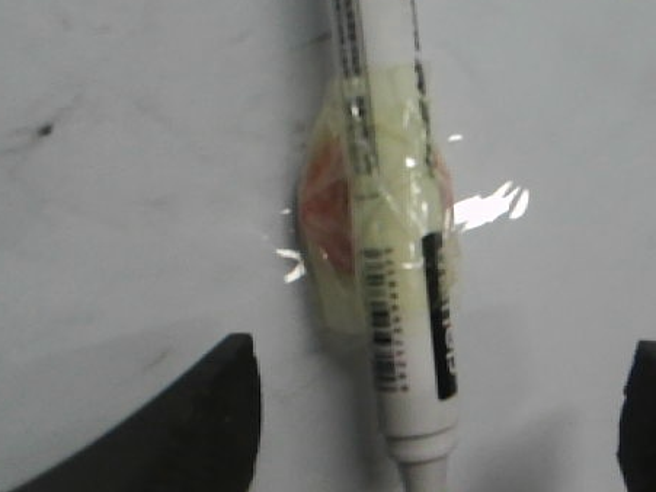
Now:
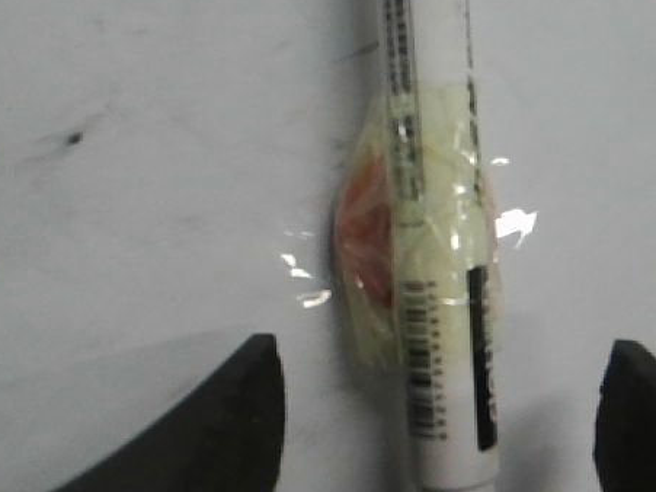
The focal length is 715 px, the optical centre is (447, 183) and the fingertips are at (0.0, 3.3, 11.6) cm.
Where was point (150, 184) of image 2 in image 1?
[119, 170]
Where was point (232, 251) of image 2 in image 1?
[200, 230]
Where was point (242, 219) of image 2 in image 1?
[208, 199]
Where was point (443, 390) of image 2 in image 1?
[403, 346]
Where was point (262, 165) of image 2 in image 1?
[226, 148]
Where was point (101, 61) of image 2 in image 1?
[67, 57]
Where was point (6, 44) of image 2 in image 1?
out of view
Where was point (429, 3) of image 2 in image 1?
out of view
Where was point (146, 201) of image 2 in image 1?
[116, 186]
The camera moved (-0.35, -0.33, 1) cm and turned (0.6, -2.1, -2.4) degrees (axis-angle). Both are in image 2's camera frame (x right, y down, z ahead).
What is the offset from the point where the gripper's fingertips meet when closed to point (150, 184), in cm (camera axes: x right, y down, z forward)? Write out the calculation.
In image 1: (119, 170)
Lens distortion: small
With the camera's turn undone = (119, 170) rotated by (-0.6, 2.1, 2.4) degrees = (151, 165)
Shift in y = 165 - 184 = -19 px
Pixels from centre = 165 - 183 = -18 px
Depth = (focal length × move down - pixels from centre × move ahead) / shift = (715 × (-0.33) - (-18) × 1) / (-19) = (-235.95 - (-18)) / (-19) = -217.95 / (-19) = 11.5 cm
Right of the camera = (x - centre x) × depth / focal length = (150 - 447) × 11.5 / 715 = -4.8 cm
Down from the camera = (y - centre y) × depth / focal length = (184 - 183) × 11.5 / 715 = 0.0 cm
Offset = (right, down, depth) - fingertips = (-4.8, 0.0, 11.5) - (0.0, 3.3, 11.6) = (-4.8, -3.3, -0.1) cm
If I closed now, would that point be between the fingertips? no
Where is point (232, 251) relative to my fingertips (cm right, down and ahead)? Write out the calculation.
In image 1: (200, 230)
Lens distortion: small
With the camera's turn undone = (200, 230) rotated by (-0.6, 2.1, 2.4) degrees = (227, 227)
Shift in y = 227 - 251 = -24 px
Pixels from centre = 227 - 183 = 44 px
Depth = (focal length × move down - pixels from centre × move ahead) / shift = (715 × (-0.33) - 44 × 1) / (-24) = (-235.95 - 44) / (-24) = -279.95 / (-24) = 11.7 cm
Right of the camera = (x - centre x) × depth / focal length = (232 - 447) × 11.7 / 715 = -3.5 cm
Down from the camera = (y - centre y) × depth / focal length = (251 - 183) × 11.7 / 715 = 1.1 cm
Offset = (right, down, depth) - fingertips = (-3.5, 1.1, 11.7) - (0.0, 3.3, 11.6) = (-3.5, -2.2, 0.1) cm
If I closed now, would that point be between the fingertips? no
